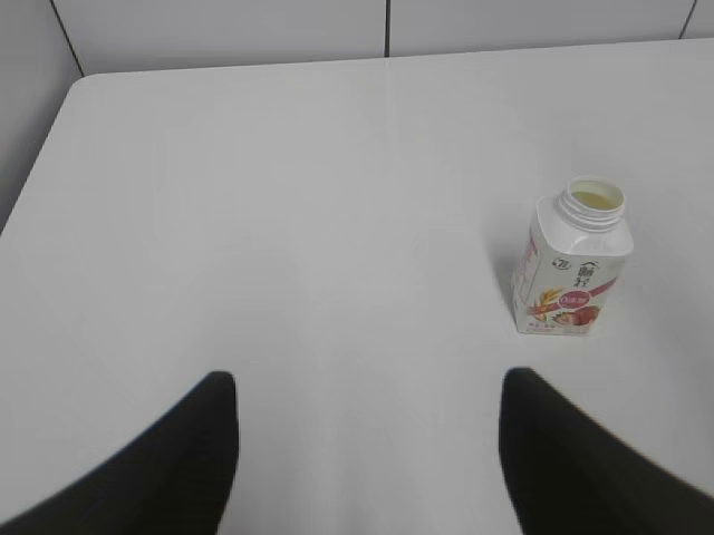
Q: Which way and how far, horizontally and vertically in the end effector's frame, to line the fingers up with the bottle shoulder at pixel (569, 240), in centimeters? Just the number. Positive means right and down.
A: [13.1, 4.4]
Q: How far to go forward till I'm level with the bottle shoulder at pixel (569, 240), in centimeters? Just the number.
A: 23.0
